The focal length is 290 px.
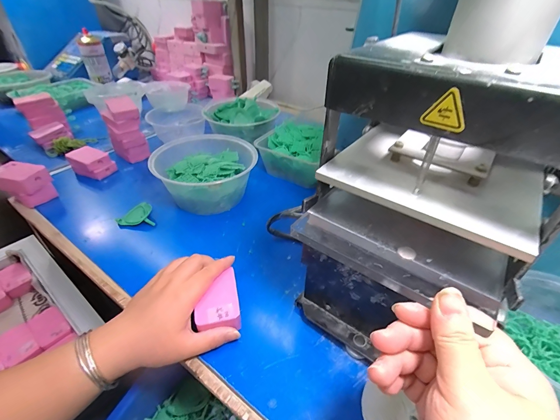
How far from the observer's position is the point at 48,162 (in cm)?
60.8

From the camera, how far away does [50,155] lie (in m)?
0.622

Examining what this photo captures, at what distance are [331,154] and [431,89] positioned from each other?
0.088 m

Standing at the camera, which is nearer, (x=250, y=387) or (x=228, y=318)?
(x=250, y=387)

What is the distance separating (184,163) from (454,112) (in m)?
0.427

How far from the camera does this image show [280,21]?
81.1 cm

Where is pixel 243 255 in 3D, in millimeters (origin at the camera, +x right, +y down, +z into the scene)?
(-49, 63, 397)

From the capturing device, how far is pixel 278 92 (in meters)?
0.932

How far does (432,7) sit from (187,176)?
374mm

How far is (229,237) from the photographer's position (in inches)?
16.74

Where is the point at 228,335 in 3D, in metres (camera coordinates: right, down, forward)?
(-0.052, 0.127, 0.294)

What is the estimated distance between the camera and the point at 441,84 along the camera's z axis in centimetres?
14.4

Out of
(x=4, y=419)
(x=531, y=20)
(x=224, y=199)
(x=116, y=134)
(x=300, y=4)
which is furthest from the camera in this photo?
(x=300, y=4)

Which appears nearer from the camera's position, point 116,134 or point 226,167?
point 226,167

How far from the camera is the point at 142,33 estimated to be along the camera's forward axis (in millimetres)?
1151

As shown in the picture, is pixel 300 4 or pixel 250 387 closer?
pixel 250 387

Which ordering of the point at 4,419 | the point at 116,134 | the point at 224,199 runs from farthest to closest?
1. the point at 116,134
2. the point at 224,199
3. the point at 4,419

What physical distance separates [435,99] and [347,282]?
0.170m

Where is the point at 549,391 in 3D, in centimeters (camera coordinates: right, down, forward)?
(12.6, 8.5, 13.5)

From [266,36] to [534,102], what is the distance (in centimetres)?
87.0

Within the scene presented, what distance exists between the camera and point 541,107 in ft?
0.414

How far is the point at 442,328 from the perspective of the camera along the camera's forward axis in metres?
0.153

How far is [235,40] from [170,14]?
0.385 meters
